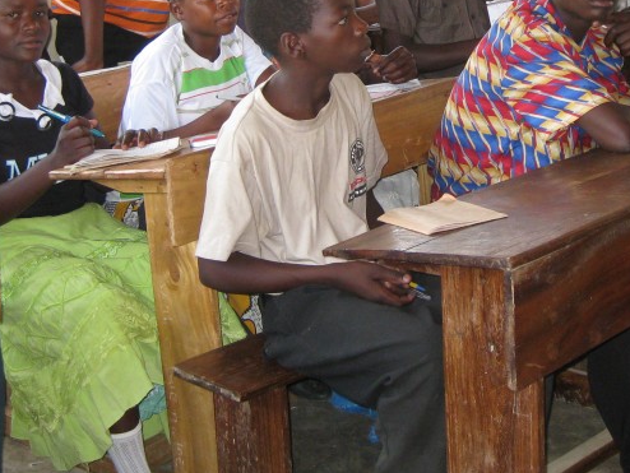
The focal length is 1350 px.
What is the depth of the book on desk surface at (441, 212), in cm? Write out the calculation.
Endpoints: (377, 219), (505, 216)
Actual size ≈ 23.8 cm
Size in the image = √((505 − 377)² + (219 − 216)²) = 128 px
Depth = focal length × actual size ÷ size in the image = 1350 × 23.8 ÷ 128 = 251.0 cm
